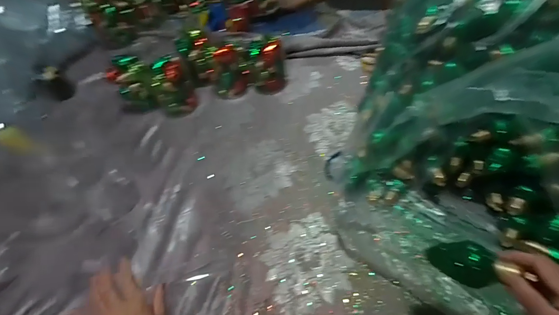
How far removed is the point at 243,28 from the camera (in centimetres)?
114.0

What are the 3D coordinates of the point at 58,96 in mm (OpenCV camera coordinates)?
(-757, -209, 944)

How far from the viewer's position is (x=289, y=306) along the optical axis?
532 millimetres

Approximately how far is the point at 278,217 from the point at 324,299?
0.640 ft

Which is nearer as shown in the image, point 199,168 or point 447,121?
point 447,121

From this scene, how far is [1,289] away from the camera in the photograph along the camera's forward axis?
24.43 inches

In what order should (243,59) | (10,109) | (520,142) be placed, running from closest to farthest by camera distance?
(520,142), (243,59), (10,109)

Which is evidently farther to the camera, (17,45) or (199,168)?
(17,45)

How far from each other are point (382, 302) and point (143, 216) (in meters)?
0.562

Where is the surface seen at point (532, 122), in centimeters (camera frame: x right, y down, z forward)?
(45.1, -6.2, 49.0)

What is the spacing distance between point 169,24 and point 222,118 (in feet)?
1.856

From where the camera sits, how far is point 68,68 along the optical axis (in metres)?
0.948

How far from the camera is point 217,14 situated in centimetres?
113.6

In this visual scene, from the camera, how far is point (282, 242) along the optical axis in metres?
0.607

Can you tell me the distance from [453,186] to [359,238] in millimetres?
240

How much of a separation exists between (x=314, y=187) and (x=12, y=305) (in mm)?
707

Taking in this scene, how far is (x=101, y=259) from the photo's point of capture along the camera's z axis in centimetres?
62.1

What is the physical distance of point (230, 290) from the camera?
563 mm

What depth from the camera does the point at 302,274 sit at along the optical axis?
56.9 centimetres

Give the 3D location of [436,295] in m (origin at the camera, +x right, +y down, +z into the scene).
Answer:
(0.294, 0.257, 0.514)

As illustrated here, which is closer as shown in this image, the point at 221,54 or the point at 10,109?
the point at 221,54

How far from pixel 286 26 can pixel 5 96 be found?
1069 millimetres

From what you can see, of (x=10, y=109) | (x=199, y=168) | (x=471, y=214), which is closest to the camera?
(x=471, y=214)
